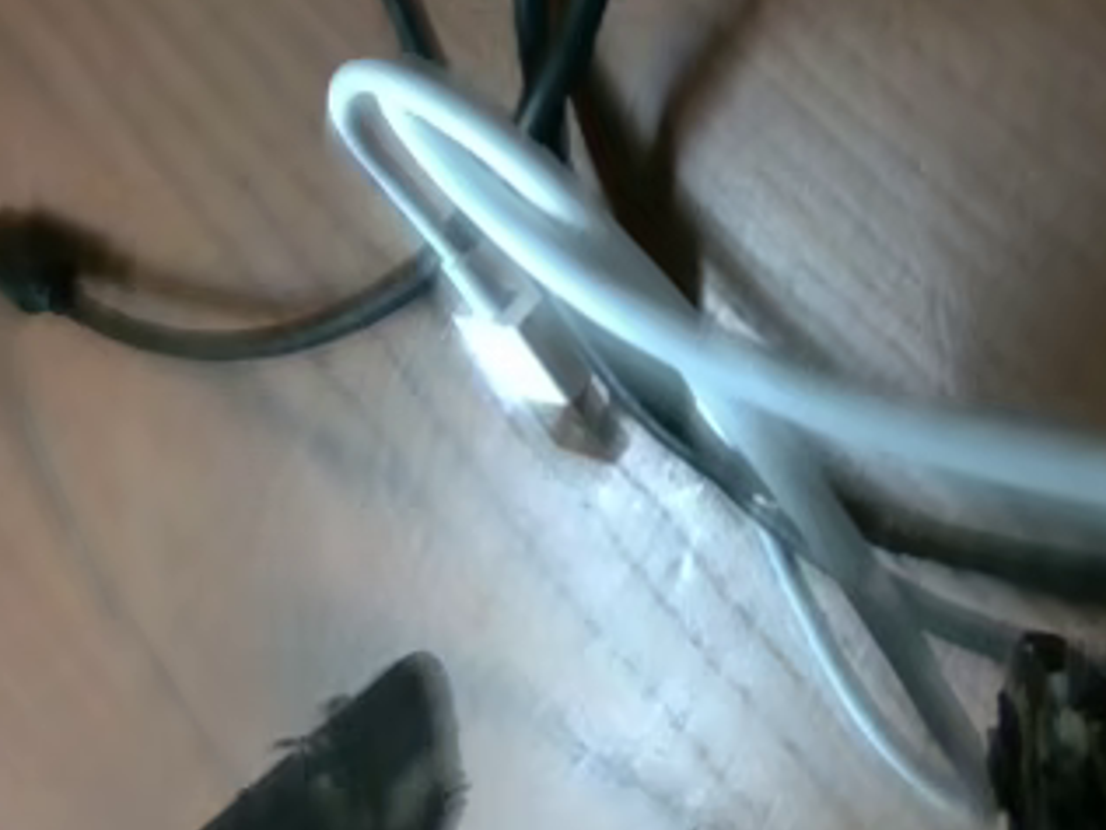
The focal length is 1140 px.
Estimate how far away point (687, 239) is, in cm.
14.9
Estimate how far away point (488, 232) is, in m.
0.15
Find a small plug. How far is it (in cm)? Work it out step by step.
Pixel: (33, 250)
Edges: (5, 295), (75, 225)
Size in the image = sqrt((75 - 5)**2 + (295 - 225)**2) = 99 px
Actual size ~ 1.8 cm
Distance from the camera = focal length * actual size / size in the image = 1140 * 1.8 / 99 = 20.7 cm
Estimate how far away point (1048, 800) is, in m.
0.08
